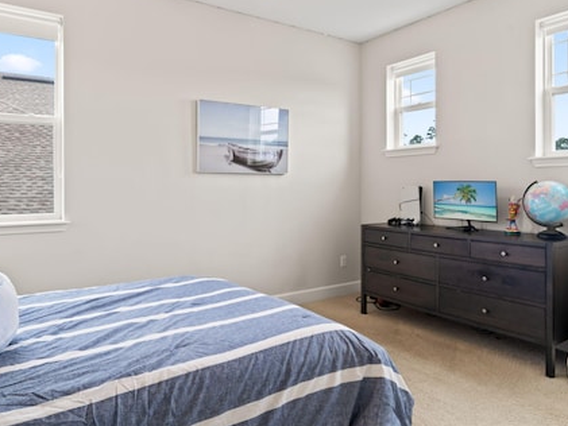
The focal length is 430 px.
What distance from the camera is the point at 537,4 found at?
119 inches

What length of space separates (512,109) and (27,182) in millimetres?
3612

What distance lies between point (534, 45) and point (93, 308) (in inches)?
132

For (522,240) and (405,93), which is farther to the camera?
(405,93)

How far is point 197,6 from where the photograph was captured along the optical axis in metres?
3.49

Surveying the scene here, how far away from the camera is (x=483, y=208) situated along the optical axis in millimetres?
3327

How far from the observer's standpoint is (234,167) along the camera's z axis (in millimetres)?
3764

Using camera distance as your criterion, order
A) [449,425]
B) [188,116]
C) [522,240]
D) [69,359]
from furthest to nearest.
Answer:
1. [188,116]
2. [522,240]
3. [449,425]
4. [69,359]

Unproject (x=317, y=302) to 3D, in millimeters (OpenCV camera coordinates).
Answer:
(331, 873, 4268)

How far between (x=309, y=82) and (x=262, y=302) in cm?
286

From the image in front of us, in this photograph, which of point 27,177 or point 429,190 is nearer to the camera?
point 27,177

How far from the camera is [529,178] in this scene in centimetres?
318

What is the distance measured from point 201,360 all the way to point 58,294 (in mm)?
1103

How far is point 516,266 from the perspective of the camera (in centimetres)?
280

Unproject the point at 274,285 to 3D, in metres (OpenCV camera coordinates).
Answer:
(-0.09, 0.67, 4.09)

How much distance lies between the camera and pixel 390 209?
4.29 meters

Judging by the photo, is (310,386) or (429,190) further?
(429,190)

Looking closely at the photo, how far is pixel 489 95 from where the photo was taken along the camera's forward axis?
3.39m

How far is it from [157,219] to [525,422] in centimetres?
272

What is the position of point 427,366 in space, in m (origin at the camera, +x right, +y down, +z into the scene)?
(0.92, 0.98, 2.83)

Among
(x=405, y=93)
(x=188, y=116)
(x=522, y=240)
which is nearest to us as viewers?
(x=522, y=240)

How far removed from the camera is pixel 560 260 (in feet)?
8.77

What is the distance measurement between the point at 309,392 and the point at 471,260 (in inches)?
79.3
